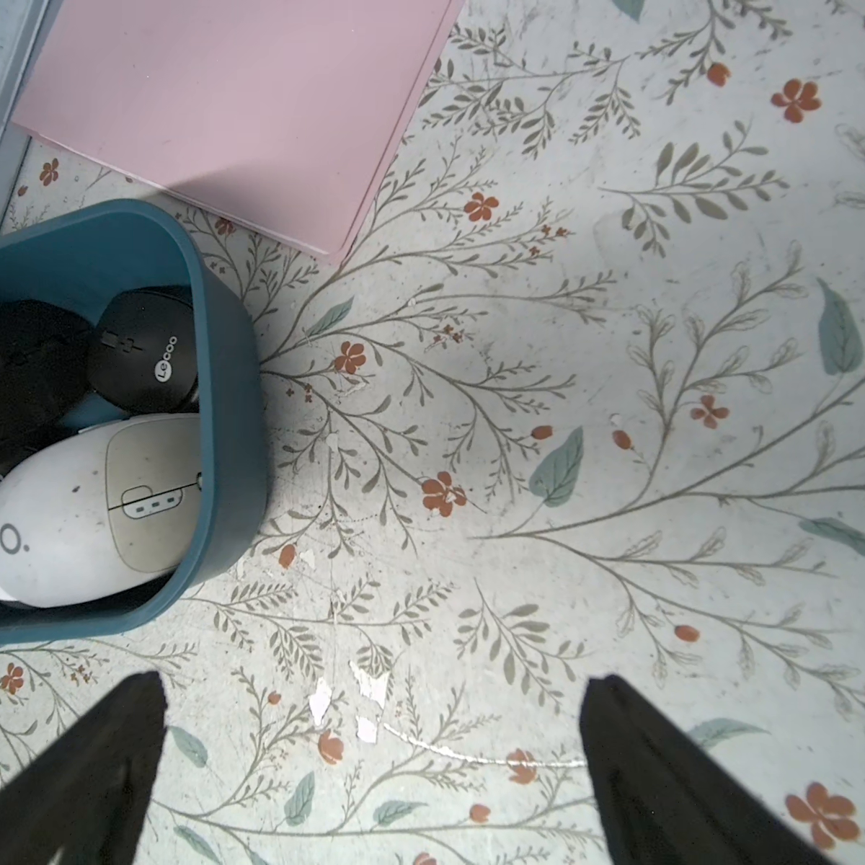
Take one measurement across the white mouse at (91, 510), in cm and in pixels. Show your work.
True size ≈ 6.2 cm
Edge pixels: (73, 435), (113, 594)
Size in the image = √((113 − 73)² + (594 − 435)²) = 164 px
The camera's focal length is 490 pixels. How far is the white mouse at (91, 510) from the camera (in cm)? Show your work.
Depth = focal length × true size / size in the image = 490 × 6.2 / 164 = 18.5 cm
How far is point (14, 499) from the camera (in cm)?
19.5
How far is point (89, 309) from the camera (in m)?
0.269
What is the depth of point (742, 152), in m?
0.200
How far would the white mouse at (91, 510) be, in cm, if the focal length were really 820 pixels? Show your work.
Depth = focal length × true size / size in the image = 820 × 6.2 / 164 = 31.0 cm
